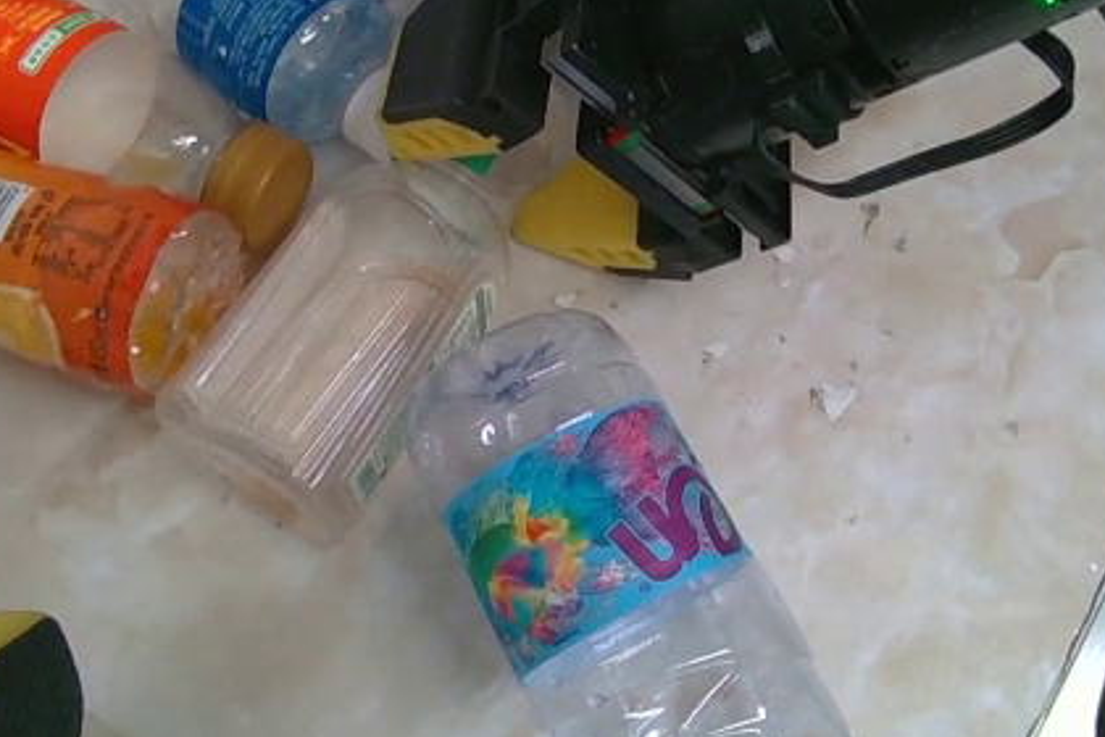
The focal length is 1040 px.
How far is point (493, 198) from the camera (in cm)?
36.2
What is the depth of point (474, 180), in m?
0.357
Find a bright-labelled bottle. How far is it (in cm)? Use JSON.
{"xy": [598, 538], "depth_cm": 24.8}
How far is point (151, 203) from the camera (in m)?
0.297
